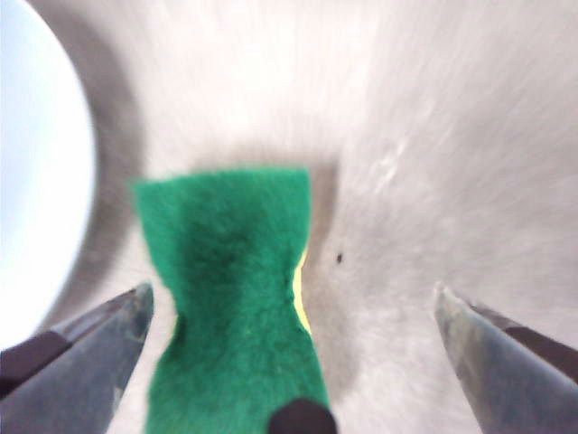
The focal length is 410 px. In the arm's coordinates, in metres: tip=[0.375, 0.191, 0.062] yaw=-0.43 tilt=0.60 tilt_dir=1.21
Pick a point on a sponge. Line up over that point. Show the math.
Sponge: at (228, 232)
Where the gripper would land: (297, 296)
Gap right in the image ~ -0.025 m
Gap up in the image ~ 0.021 m
Image right, in the arm's axes = (cos(yaw), sin(yaw)) = (cos(-0.43), sin(-0.43)) = (0.909, -0.417)
Image up, in the arm's axes = (-sin(yaw), cos(yaw)) = (0.417, 0.909)
Move = gap right * image right + gap up * image up = -0.025 * (0.909, -0.417) + 0.021 * (0.417, 0.909) = (-0.014, 0.030) m
New position = tip + move = (0.375, 0.191) + (-0.014, 0.030) = (0.361, 0.221) m
Length of the move = sqrt((-0.014)**2 + 0.030**2) = 0.033 m
Already lined up (within 0.02 m)? 0.033 >= 0.02, so no
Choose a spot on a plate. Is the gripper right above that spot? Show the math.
Plate: at (49, 153)
Where the gripper would land: (297, 296)
Gap right in the image ~ -0.112 m
Gap up in the image ~ 0.061 m
Image right, in the arm's axes = (cos(yaw), sin(yaw)) = (cos(-0.43), sin(-0.43)) = (0.909, -0.417)
Image up, in the arm's axes = (-sin(yaw), cos(yaw)) = (0.417, 0.909)
Move = gap right * image right + gap up * image up = -0.112 * (0.909, -0.417) + 0.061 * (0.417, 0.909) = (-0.076, 0.102) m
New position = tip + move = (0.375, 0.191) + (-0.076, 0.102) = (0.299, 0.293) m
Length of the move = sqrt((-0.076)**2 + 0.102**2) = 0.127 m
Lined up (within 0.02 m)? 0.127 >= 0.02, so no
